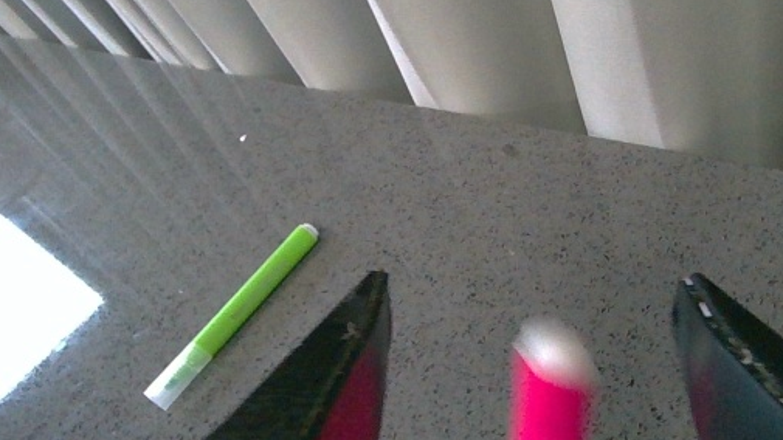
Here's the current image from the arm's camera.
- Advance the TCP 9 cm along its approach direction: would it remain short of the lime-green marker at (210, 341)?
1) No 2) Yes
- 2
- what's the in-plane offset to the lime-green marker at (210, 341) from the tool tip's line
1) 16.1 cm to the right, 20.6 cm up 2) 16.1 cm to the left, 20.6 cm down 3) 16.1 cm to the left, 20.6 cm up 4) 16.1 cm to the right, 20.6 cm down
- 2
